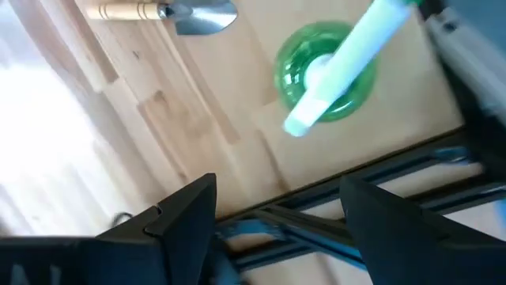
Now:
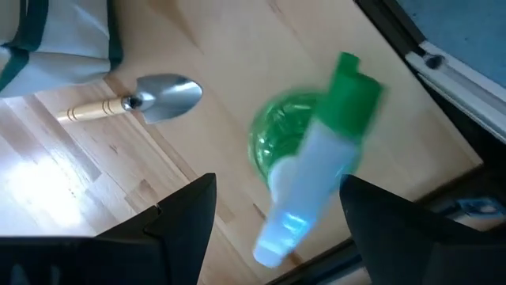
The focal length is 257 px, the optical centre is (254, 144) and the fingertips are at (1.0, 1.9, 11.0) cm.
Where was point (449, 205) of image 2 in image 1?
[427, 154]
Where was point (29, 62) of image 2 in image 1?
out of view
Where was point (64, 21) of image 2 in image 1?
out of view
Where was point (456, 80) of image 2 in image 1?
[464, 45]
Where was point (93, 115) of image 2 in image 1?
[125, 15]
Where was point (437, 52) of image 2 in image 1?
[454, 18]
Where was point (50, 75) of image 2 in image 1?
out of view
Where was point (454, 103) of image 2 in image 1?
[458, 67]
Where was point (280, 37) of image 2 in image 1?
out of view
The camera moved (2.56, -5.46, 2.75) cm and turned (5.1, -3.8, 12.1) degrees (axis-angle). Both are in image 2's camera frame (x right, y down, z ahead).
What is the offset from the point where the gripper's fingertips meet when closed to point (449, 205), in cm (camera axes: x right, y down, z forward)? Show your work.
In image 1: (427, 154)
Lens distortion: small
Corrected for the turn = (427, 154) rotated by (-5.1, 3.8, -12.1) degrees = (454, 138)
Shift in y = 138 - 205 = -67 px
Pixels from centre = 138 - 144 = -6 px
Depth = (focal length * move down - pixels from centre * move ahead) / shift = (257 * (-5.46) - (-6) * 2.75) / (-67) = (-1403.22 - (-16.5)) / (-67) = -1386.72 / (-67) = 20.7 cm
Right of the camera ~ 15.9 cm
Down from the camera ~ 4.9 cm
Offset = (right, down, depth) - fingertips = (15.9, 4.9, 20.7) - (1.0, 1.9, 11.0) = (14.9, 3.0, 9.7) cm
Between the fingers? no
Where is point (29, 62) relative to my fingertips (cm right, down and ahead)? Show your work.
In image 1: out of view, so can't triangulate
Depth ~ 17.6 cm
Right of the camera ~ -15.7 cm
Down from the camera ~ -5.7 cm
Offset = (right, down, depth) - fingertips = (-15.7, -5.7, 17.6) - (1.0, 1.9, 11.0) = (-16.7, -7.6, 6.6) cm
Between the fingers? no
